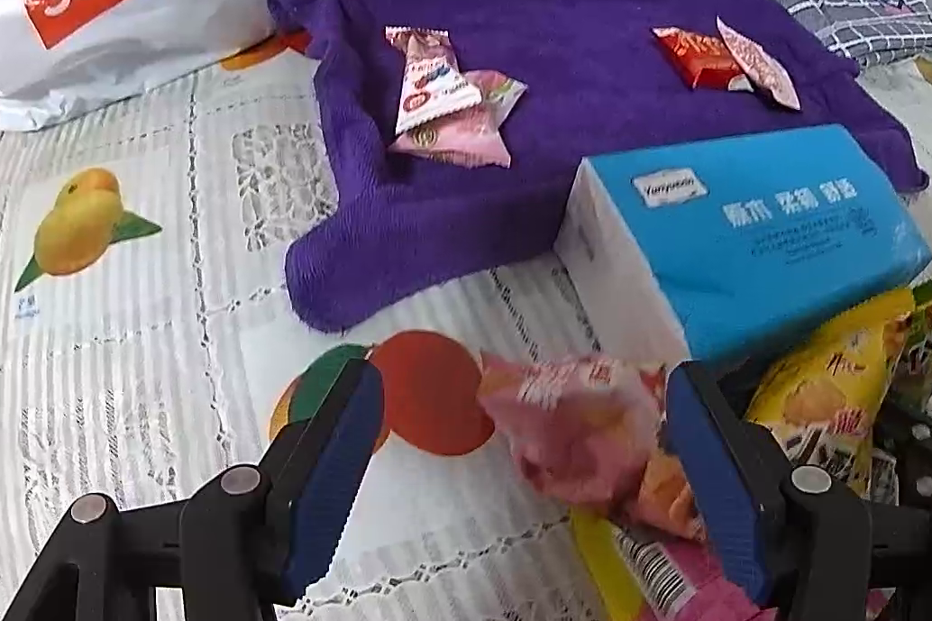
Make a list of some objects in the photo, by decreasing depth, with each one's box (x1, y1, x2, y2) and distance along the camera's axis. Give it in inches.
1. small red snack packet: [652, 27, 753, 91], 12.5 in
2. small pink snack packet: [717, 18, 800, 112], 12.4 in
3. small pink snack packet: [389, 70, 527, 168], 9.6 in
4. small pink snack packet: [385, 26, 483, 137], 9.6 in
5. blue tissue pack: [555, 125, 932, 364], 7.1 in

